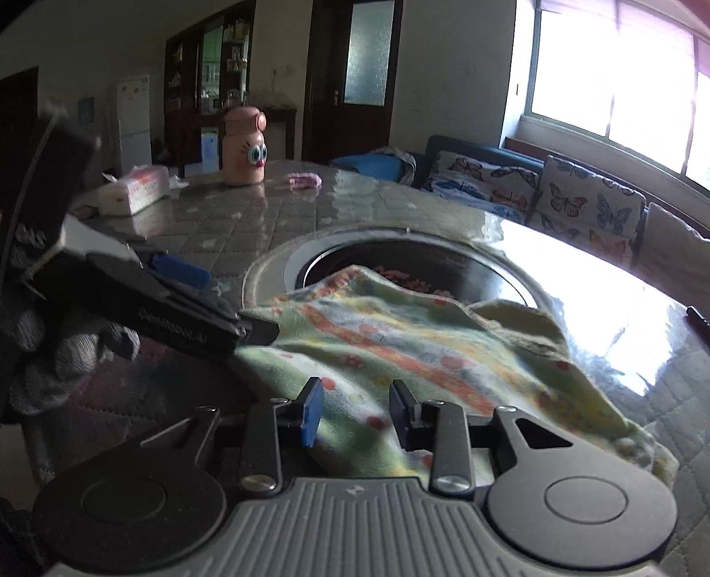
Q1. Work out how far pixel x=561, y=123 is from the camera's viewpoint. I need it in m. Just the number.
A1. 1.89

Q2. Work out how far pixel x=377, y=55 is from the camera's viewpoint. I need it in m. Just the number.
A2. 2.18

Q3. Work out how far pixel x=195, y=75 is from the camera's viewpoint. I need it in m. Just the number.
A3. 3.43

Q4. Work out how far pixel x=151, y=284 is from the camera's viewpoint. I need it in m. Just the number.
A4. 0.14

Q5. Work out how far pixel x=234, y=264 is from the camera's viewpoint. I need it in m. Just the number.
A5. 0.33

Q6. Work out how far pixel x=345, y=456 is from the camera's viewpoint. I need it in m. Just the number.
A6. 0.14

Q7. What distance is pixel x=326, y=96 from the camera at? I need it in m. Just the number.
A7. 2.50

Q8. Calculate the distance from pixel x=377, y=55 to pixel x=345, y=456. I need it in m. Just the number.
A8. 3.00

